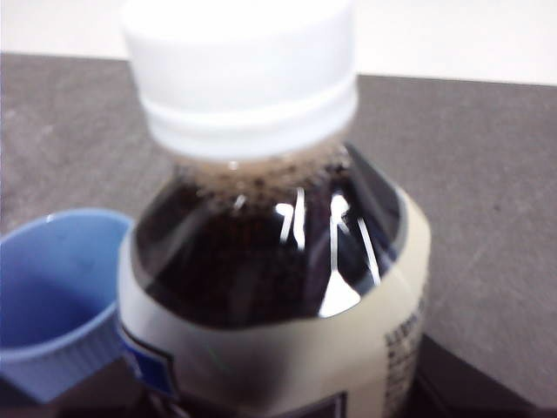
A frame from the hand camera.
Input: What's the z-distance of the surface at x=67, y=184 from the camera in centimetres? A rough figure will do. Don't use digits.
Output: Forty centimetres.
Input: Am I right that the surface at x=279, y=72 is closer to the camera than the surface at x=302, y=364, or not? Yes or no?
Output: No.
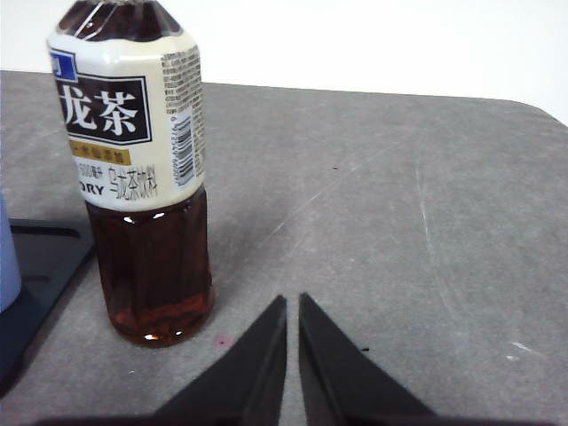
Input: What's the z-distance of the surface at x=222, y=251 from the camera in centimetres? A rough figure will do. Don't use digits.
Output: Thirty-two centimetres.
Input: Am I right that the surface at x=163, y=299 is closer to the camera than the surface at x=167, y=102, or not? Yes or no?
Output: No.
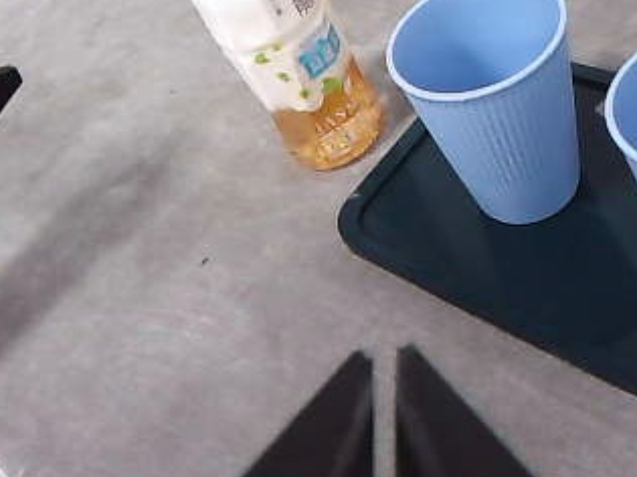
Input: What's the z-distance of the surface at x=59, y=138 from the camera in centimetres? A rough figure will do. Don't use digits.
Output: Sixty-seven centimetres.
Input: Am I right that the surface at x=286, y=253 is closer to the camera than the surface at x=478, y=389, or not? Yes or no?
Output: No.
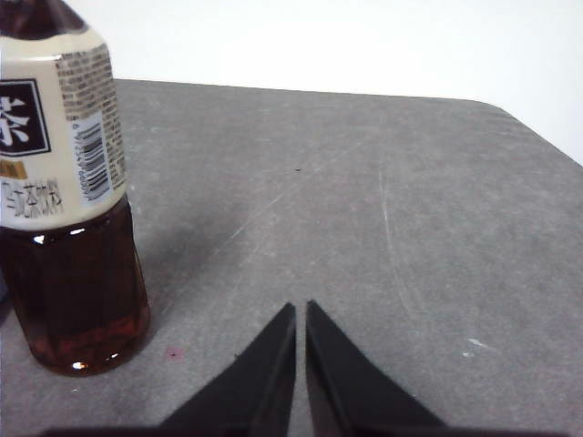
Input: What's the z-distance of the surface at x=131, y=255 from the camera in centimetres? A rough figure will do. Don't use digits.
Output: Twenty-one centimetres.
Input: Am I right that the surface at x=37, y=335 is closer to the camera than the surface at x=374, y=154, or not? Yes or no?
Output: Yes.
